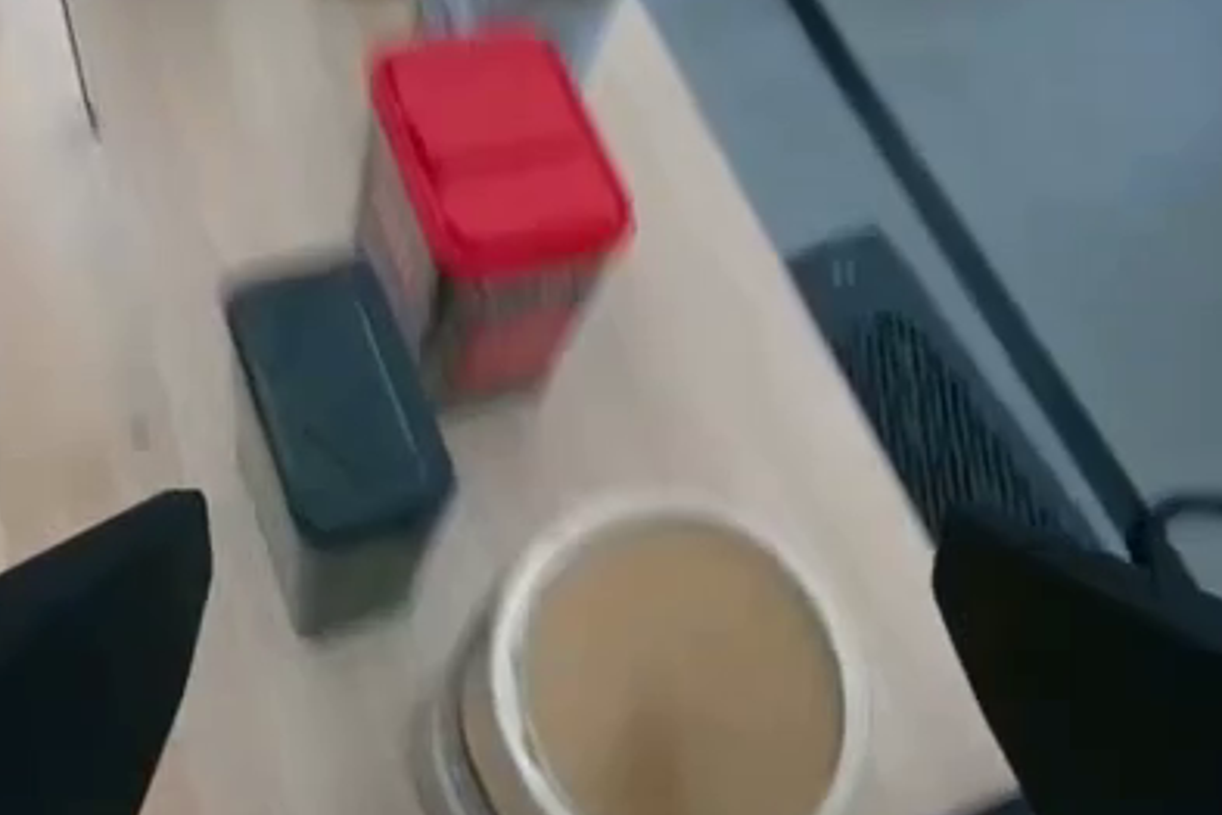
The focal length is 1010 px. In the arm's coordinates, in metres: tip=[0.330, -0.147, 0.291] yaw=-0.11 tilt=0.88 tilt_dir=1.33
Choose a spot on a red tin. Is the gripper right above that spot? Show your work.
Red tin: pixel (495, 197)
Spot straight below the gripper: (506, 642)
Offset right in the picture ≈ 0.003 m
Offset up in the picture ≈ 0.102 m
Picture right, in the arm's axes = (cos(yaw), sin(yaw)) = (cos(-0.11), sin(-0.11)) = (0.994, -0.110)
Picture up, in the arm's axes = (-sin(yaw), cos(yaw)) = (0.110, 0.994)
Move = offset right × picture right + offset up × picture up = 0.003 × (0.994, -0.110) + 0.102 × (0.110, 0.994) = (0.014, 0.101) m
Target = tip + move = (0.330, -0.147) + (0.014, 0.101) = (0.344, -0.046) m
Distance to move = √(0.014² + 0.101²) = 0.102 m
Lined up (within 0.02 m)? 0.102 ≥ 0.02, so no
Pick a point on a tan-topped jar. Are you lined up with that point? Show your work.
Tan-topped jar: pixel (663, 692)
Spot straight below the gripper: (506, 642)
Offset right in the picture ≈ 0.024 m
Offset up in the picture ≈ -0.006 m
Picture right, in the arm's axes = (cos(yaw), sin(yaw)) = (cos(-0.11), sin(-0.11)) = (0.994, -0.110)
Picture up, in the arm's axes = (-sin(yaw), cos(yaw)) = (0.110, 0.994)
Move = offset right × picture right + offset up × picture up = 0.024 × (0.994, -0.110) + (-0.006) × (0.110, 0.994) = (0.023, -0.009) m
Target = tip + move = (0.330, -0.147) + (0.023, -0.009) = (0.353, -0.156) m
Distance to move = √(0.023² + (-0.009)²) = 0.025 m
Lined up (within 0.02 m)? 0.025 ≥ 0.02, so no
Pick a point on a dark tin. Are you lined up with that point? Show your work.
Dark tin: pixel (340, 440)
Spot straight below the gripper: (506, 642)
Offset right in the picture ≈ -0.027 m
Offset up in the picture ≈ 0.041 m
Picture right, in the arm's axes = (cos(yaw), sin(yaw)) = (cos(-0.11), sin(-0.11)) = (0.994, -0.110)
Picture up, in the arm's axes = (-sin(yaw), cos(yaw)) = (0.110, 0.994)
Move = offset right × picture right + offset up × picture up = -0.027 × (0.994, -0.110) + 0.041 × (0.110, 0.994) = (-0.022, 0.044) m
Target = tip + move = (0.330, -0.147) + (-0.022, 0.044) = (0.308, -0.103) m
Distance to move = √((-0.022)² + 0.044²) = 0.049 m
Lined up (within 0.02 m)? 0.049 ≥ 0.02, so no
